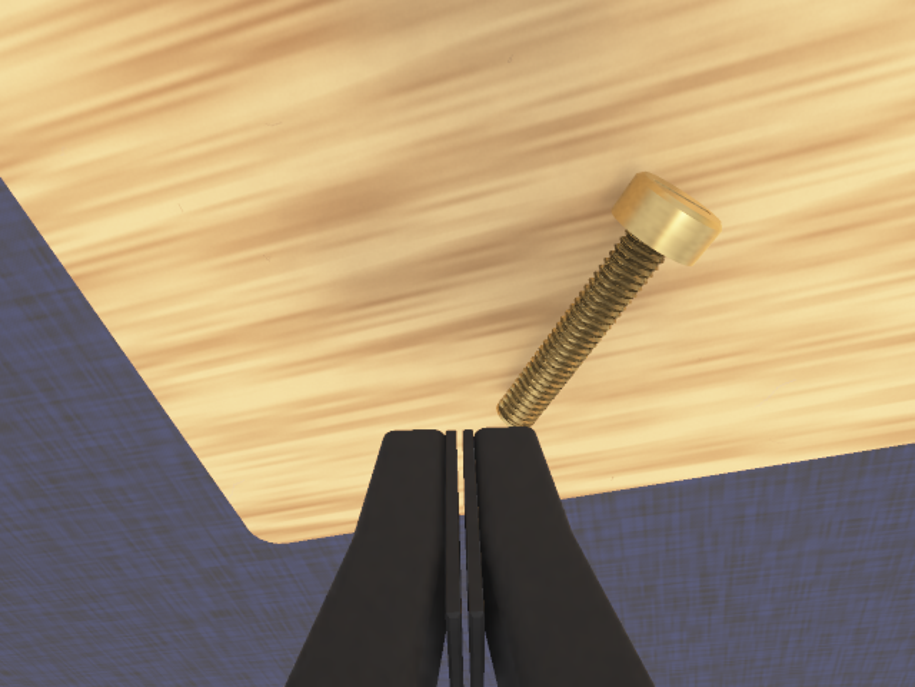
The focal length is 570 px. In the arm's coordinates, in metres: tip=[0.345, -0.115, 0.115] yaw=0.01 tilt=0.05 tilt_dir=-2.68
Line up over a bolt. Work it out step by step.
Bolt: at (612, 288)
Spot straight below the gripper: (466, 255)
Gap right in the image ≈ 0.035 m
Gap up in the image ≈ -0.002 m
Image right, in the arm's axes = (cos(yaw), sin(yaw)) = (cos(0.01), sin(0.01)) = (1.000, 0.010)
Image up, in the arm's axes = (-sin(yaw), cos(yaw)) = (-0.010, 1.000)
Move = gap right × image right + gap up × image up = 0.035 × (1.000, 0.010) + (-0.002) × (-0.010, 1.000) = (0.035, -0.002) m
Target = tip + move = (0.345, -0.115) + (0.035, -0.002) = (0.380, -0.117) m
Distance to move = √(0.035² + (-0.002)²) = 0.035 m
Lined up before the move (within 0.02 m)? 0.035 ≥ 0.02, so no
